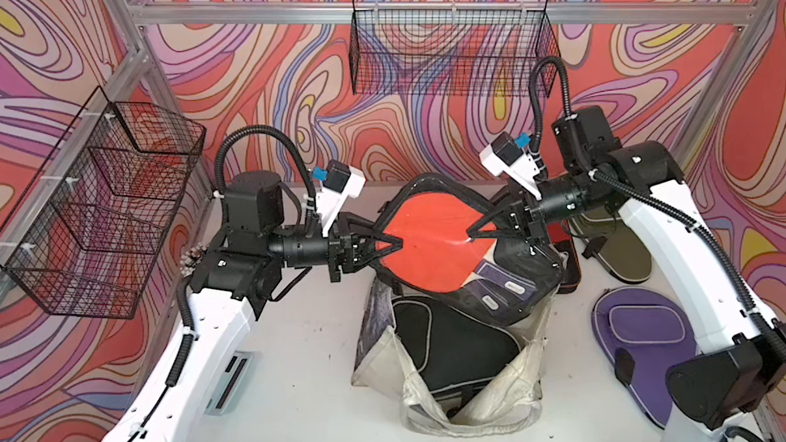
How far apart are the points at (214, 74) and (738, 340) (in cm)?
101.4
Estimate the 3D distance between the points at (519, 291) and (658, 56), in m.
0.652
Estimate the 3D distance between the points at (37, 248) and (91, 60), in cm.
36.5
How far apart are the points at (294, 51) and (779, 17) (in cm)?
92.9
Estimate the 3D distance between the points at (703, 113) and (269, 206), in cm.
98.9
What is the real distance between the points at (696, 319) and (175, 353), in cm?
52.7
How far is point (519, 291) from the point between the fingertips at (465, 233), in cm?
12.9
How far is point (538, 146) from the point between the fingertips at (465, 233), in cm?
15.6
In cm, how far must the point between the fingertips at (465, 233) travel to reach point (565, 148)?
17.5
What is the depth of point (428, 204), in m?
0.634
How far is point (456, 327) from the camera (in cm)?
90.2
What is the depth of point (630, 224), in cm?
54.5
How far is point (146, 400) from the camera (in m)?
0.431
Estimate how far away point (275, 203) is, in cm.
58.0
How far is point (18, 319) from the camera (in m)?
0.671
